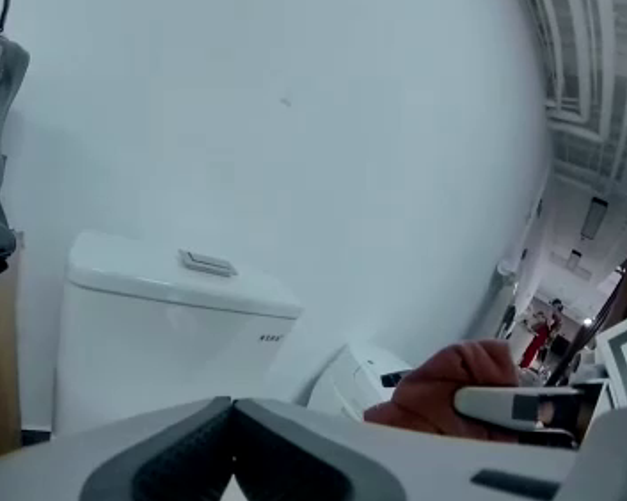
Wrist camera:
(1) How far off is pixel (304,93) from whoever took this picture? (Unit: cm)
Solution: The distance from the camera to pixel (304,93) is 53 cm.
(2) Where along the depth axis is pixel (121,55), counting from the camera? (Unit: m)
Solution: The range from the camera to pixel (121,55) is 0.30 m.
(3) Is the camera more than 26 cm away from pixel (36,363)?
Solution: Yes
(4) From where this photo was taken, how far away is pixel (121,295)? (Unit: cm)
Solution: The range from the camera to pixel (121,295) is 24 cm.
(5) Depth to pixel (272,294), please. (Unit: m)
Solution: From the viewpoint of this photo, pixel (272,294) is 0.41 m away.
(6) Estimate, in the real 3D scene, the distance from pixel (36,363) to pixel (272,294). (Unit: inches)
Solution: The real-world distance between pixel (36,363) and pixel (272,294) is approximately 21 in.
